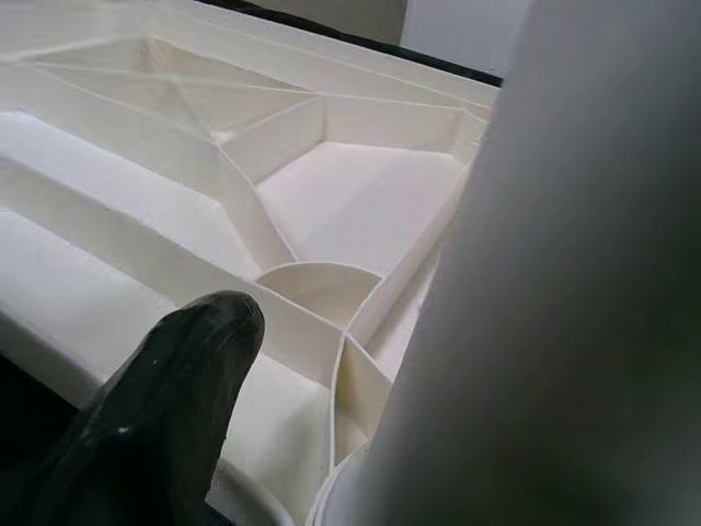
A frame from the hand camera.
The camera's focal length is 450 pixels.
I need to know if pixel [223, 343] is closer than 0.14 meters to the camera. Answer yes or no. Yes.
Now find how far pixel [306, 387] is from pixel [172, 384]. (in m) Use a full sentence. Taking depth into account, pixel [172, 384] and pixel [306, 387] are 0.070 meters apart.
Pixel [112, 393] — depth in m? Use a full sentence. In camera coordinates, pixel [112, 393] has a depth of 0.062 meters.
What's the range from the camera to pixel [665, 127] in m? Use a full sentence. From the viewpoint of this photo, pixel [665, 127] is 0.074 meters away.
